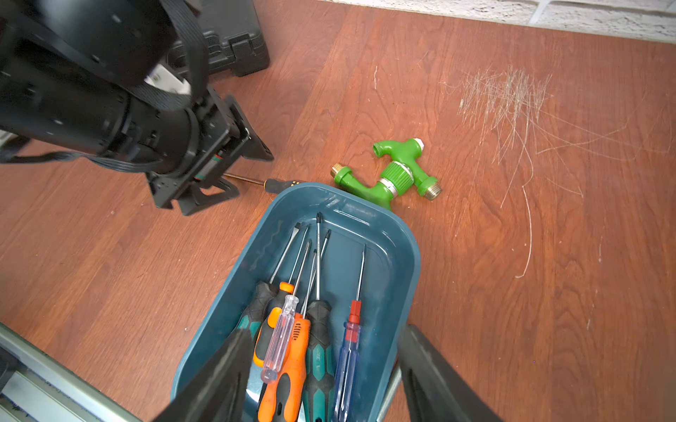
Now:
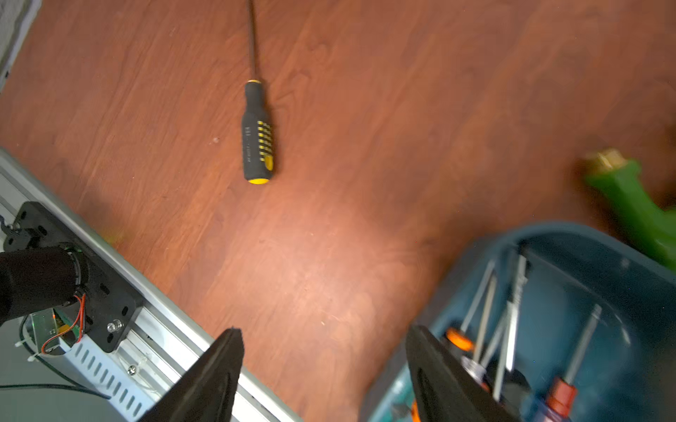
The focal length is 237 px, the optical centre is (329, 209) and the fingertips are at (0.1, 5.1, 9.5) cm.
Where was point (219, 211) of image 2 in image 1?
[107, 262]
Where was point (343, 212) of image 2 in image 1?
[202, 238]
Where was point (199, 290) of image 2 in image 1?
[78, 335]
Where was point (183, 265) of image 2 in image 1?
[67, 316]
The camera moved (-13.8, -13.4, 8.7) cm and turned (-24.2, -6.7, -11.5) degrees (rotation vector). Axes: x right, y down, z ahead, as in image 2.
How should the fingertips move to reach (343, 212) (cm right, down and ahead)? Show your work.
Match in image 1: (202, 238)
Lens distortion: small
Without the rotation = (202, 238) rotated by (24.2, 6.7, 11.5) degrees = (237, 113)
Parallax in x = 237 - 343 = -106 px
Pixels from centre = 237 - 329 = -92 px
Depth = (focal length * move right - pixels from centre * move ahead) / parallax = (237 * (-13.8) - (-92) * 8.7) / (-106) = (-3270.6 - (-800.4)) / (-106) = -2470.2 / (-106) = 23.3 cm
Right of the camera = (x - centre x) * depth / focal length = (343 - 329) * 23.3 / 237 = 1.4 cm
Down from the camera = (y - centre y) * depth / focal length = (212 - 209) * 23.3 / 237 = 0.3 cm
From the fingertips = (right, down, depth) - fingertips = (1.4, 0.3, 23.3) - (0.1, 5.1, 9.5) = (1.3, -4.8, 13.8) cm
Between the fingers? no
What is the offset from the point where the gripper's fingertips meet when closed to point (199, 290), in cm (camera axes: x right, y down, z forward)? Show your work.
Match in image 1: (78, 335)
Lens distortion: small
Without the rotation = (78, 335) rotated by (24.2, 6.7, 11.5) degrees = (139, 179)
Parallax in y = 179 - 290 = -111 px
Pixels from centre = 179 - 209 = -30 px
Depth = (focal length * move down - pixels from centre * move ahead) / parallax = (237 * (-13.4) - (-30) * 8.7) / (-111) = (-3175.8 - (-261)) / (-111) = -2914.8 / (-111) = 26.3 cm
Right of the camera: about -14.5 cm
Down from the camera: about 8.4 cm
From the fingertips = (right, down, depth) - fingertips = (-14.5, 8.4, 26.3) - (0.1, 5.1, 9.5) = (-14.6, 3.3, 16.8) cm
Between the fingers? no
